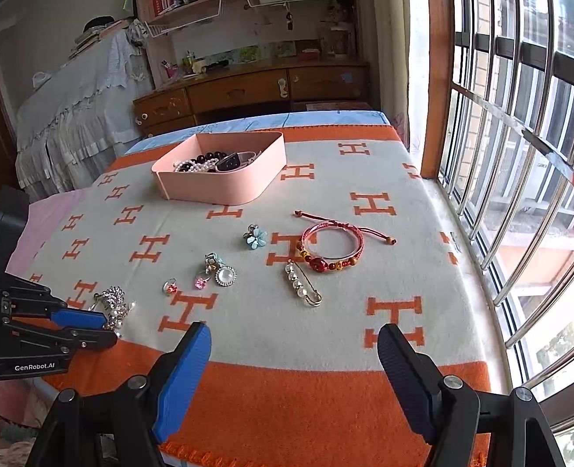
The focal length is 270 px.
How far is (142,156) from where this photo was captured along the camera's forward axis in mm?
559

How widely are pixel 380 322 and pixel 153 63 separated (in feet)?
5.780

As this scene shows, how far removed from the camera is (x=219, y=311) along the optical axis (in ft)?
0.710

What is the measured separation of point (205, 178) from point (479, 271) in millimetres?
703

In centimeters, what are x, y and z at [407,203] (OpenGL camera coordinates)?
(13.8, 3.7, -29.1)

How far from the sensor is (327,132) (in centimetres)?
47.2

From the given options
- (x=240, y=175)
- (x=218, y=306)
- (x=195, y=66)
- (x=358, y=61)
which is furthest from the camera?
(x=195, y=66)

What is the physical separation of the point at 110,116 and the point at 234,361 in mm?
1551

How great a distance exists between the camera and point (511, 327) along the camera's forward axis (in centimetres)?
44.6

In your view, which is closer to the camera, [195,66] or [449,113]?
[449,113]

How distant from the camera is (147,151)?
0.580 metres

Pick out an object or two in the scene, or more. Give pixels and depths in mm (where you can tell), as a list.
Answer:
- red cord bracelet (329, 242)
- round pearl brooch (223, 274): 242 mm
- pearl pin (300, 287): 220 mm
- blue flower clip (255, 236): 263 mm
- cream blanket (327, 396): 152 mm
- pink-stone ring (201, 283)

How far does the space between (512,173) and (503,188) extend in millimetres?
94

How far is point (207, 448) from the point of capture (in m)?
0.131

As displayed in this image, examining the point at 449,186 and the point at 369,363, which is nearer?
the point at 369,363

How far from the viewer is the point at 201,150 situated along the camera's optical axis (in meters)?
0.453

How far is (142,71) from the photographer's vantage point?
1238mm

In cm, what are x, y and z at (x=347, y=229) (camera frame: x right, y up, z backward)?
(6.0, 0.5, -26.7)
